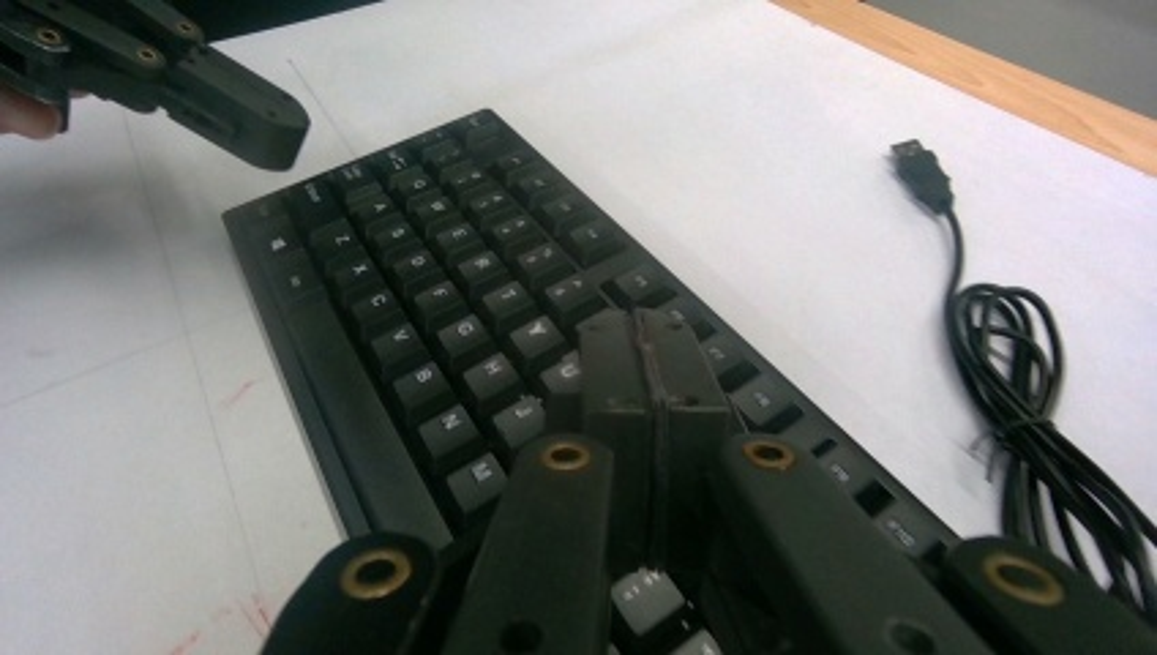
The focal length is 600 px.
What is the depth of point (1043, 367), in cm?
19.0
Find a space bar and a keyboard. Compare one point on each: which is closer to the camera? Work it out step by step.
Space bar: pixel (397, 498), depth: about 15.8 cm
Keyboard: pixel (435, 260), depth: about 21.2 cm
Compare the depths: 15.8 < 21.2
Closer: space bar
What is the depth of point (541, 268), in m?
0.206
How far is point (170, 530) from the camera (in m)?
0.171
